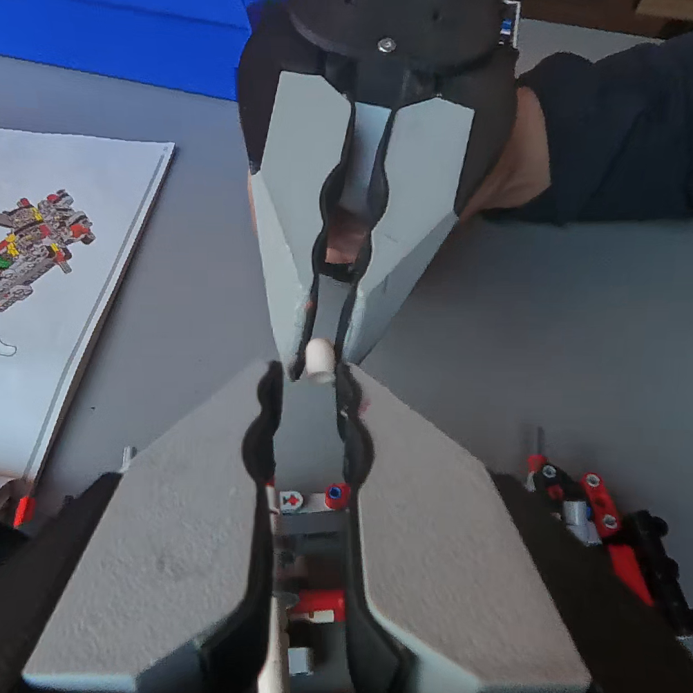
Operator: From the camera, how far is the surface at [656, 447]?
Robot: Approx. 25.4 cm.
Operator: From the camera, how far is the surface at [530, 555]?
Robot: Approx. 7.8 cm.
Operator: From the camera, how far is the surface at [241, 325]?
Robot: Approx. 28.4 cm.
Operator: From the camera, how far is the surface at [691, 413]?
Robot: Approx. 26.7 cm.
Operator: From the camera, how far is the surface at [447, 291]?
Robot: Approx. 30.7 cm.
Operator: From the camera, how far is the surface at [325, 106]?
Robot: Approx. 18.9 cm.
